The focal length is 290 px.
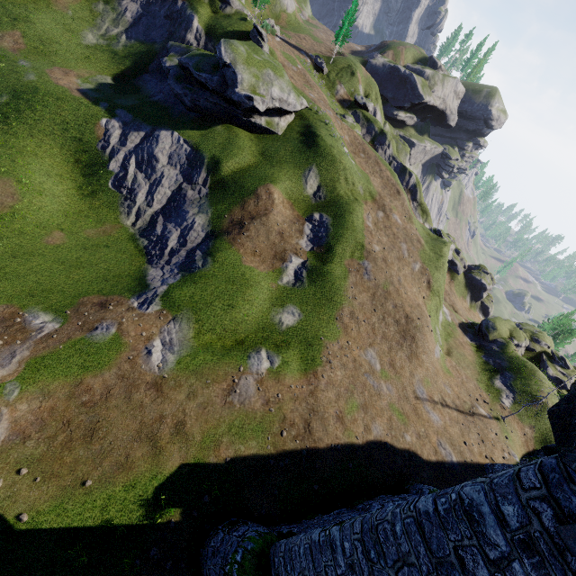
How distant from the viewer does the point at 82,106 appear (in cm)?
3131

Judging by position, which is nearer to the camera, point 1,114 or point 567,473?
point 567,473

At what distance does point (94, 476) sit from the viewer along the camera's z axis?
13.4 metres

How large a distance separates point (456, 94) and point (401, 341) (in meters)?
72.1

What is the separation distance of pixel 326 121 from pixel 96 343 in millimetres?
37838

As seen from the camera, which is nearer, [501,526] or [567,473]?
[567,473]

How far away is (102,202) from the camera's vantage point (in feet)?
98.6

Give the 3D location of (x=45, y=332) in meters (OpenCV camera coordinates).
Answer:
(-15.04, 2.76, 17.86)

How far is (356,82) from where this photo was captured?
55.6 metres

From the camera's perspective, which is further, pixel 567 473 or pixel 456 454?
pixel 456 454

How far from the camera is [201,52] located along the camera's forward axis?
33.8 meters

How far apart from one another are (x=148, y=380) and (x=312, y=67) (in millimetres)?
59345

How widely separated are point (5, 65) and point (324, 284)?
40959 mm

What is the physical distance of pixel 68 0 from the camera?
38.7 m

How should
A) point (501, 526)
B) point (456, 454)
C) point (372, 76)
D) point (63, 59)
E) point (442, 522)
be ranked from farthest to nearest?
point (372, 76), point (63, 59), point (456, 454), point (442, 522), point (501, 526)

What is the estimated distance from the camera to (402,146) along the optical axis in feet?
209

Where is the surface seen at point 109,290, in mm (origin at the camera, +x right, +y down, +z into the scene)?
(-14248, 179, 22969)

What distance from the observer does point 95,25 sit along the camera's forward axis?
39.7 metres

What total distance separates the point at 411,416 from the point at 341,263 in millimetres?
15023

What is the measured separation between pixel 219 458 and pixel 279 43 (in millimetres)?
59833

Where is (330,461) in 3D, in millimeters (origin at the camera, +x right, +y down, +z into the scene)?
(2533, 10264, 17062)

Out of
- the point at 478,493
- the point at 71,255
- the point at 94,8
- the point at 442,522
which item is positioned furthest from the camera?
the point at 94,8

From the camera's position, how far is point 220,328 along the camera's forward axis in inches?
875
